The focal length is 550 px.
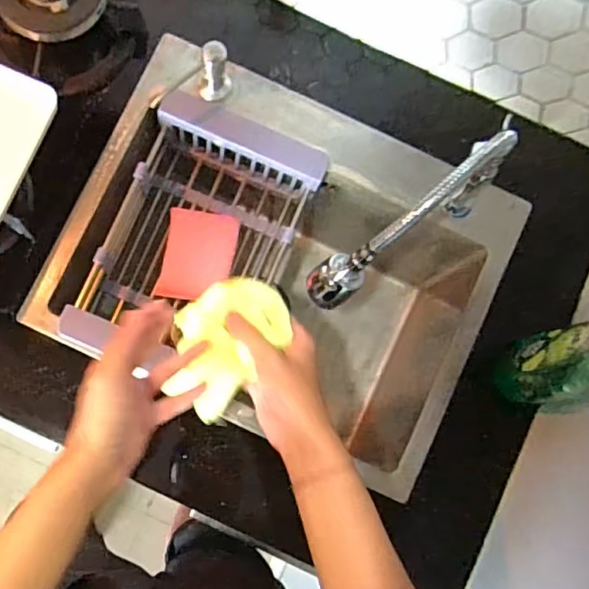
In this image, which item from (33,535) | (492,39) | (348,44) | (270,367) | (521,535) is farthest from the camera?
(348,44)

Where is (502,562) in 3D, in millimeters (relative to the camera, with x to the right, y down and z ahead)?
(213, 280, 581)

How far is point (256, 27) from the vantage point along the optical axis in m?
0.758

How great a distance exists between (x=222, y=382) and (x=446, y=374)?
0.303 metres

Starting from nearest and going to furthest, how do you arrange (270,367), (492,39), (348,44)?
1. (270,367)
2. (492,39)
3. (348,44)

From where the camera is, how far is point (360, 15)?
2.373ft

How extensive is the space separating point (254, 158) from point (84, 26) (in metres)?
0.240

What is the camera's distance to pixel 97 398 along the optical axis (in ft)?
1.290

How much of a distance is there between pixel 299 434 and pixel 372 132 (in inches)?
16.21

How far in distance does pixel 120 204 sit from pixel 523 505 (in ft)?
1.806

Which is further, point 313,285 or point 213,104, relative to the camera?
point 213,104

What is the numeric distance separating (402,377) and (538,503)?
29.2 centimetres

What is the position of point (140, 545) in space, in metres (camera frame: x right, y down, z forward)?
(-0.330, 0.540, 1.099)

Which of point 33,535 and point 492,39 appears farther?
point 492,39

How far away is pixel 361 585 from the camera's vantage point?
16.18 inches

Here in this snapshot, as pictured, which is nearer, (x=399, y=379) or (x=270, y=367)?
(x=270, y=367)

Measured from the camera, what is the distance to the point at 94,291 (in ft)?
2.120

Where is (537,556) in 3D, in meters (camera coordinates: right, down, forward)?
(0.231, 0.255, 0.545)

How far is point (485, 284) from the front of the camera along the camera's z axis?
69.8 cm

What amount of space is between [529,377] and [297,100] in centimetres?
41.2

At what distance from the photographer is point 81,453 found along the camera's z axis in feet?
1.246

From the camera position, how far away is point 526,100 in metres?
0.733

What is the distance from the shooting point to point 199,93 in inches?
26.74
